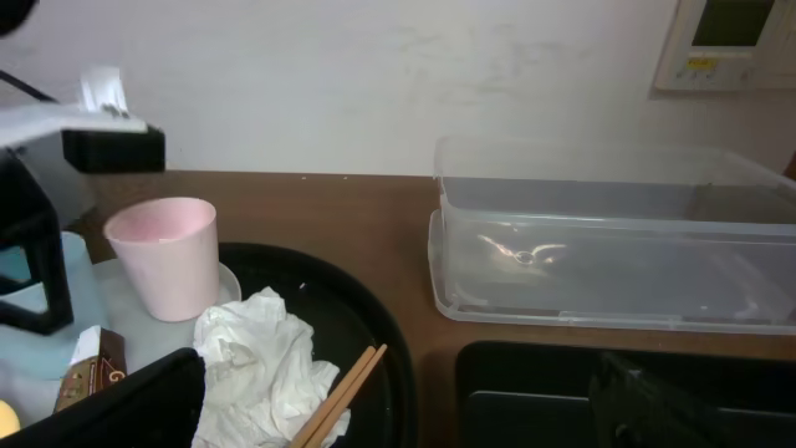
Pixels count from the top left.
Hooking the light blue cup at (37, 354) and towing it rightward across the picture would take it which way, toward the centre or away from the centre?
Toward the centre.
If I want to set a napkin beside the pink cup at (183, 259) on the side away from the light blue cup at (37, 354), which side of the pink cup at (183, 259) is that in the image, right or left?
Right.
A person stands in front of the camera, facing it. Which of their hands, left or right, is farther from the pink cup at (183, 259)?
Left.
